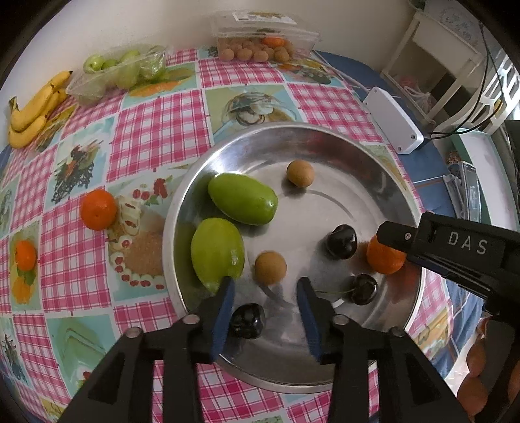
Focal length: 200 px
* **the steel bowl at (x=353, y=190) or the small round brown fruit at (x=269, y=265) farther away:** steel bowl
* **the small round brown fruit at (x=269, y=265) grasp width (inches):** 0.9
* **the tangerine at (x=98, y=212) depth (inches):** 4.8
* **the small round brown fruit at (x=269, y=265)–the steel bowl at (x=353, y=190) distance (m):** 0.122
